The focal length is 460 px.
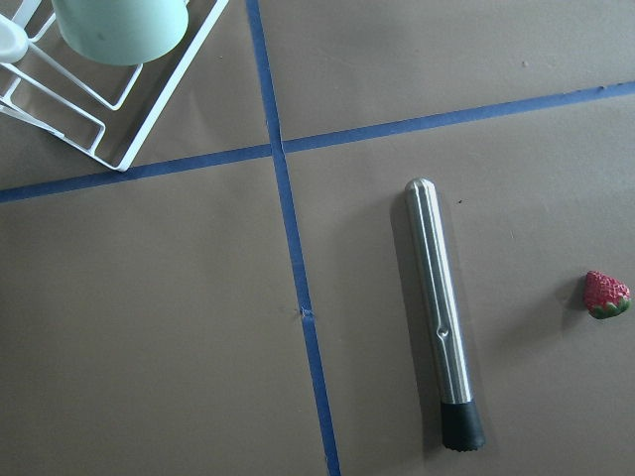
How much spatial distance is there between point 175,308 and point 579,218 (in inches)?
12.99

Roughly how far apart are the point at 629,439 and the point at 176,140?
43.5 cm

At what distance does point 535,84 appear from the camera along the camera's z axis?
0.368m

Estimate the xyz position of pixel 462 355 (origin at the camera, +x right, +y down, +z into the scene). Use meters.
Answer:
(0.110, 0.088, 0.352)

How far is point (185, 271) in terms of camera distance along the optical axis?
1.196 feet

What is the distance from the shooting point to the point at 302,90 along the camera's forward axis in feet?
1.199

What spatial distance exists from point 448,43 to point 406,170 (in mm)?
107

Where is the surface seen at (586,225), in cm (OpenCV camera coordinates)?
(21.5, -1.2, 36.8)

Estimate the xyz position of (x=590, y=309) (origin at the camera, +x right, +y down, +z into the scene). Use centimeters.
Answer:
(20.8, 5.3, 35.1)

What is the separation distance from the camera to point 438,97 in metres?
0.367

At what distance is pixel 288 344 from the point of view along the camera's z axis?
365mm

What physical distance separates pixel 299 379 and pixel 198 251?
129mm

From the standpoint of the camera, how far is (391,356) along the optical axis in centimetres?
36.7

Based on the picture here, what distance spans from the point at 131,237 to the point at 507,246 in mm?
298

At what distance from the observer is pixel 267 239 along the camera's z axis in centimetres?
36.6

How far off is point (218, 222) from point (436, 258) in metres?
0.171

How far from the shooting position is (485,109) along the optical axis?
368mm

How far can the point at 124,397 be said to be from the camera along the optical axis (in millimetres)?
363
